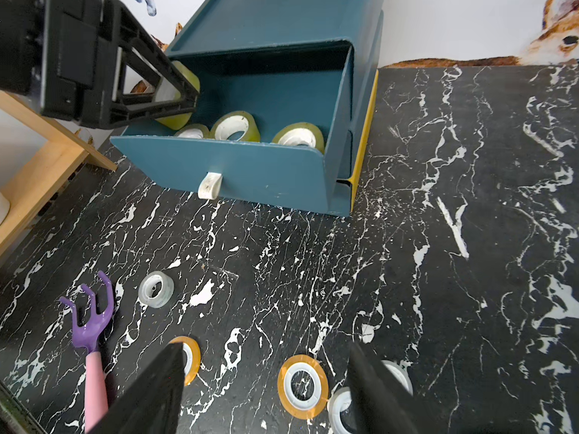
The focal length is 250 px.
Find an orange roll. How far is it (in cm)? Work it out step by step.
Location: (302, 385)
Opposite edges: (278, 389), (328, 385)
Apparent span = sqrt((328 - 278)^2 + (389 - 385)^2) = 50 px
Physical span ≈ 5.3 cm
Depth = focal length * physical span / apparent span = 250 * 5.3 / 50 = 26.5 cm
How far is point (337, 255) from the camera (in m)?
0.335
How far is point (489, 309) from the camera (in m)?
0.263
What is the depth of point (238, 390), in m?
0.290
